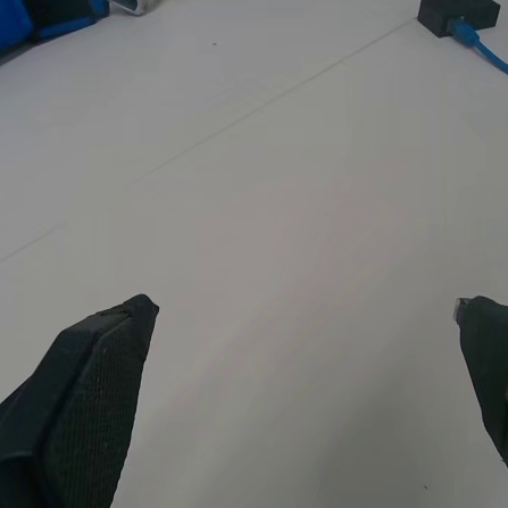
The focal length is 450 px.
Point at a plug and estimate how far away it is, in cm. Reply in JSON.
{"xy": [435, 16], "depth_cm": 36.7}
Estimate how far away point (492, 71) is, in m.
0.339
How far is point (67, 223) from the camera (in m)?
0.271
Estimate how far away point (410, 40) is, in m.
0.382
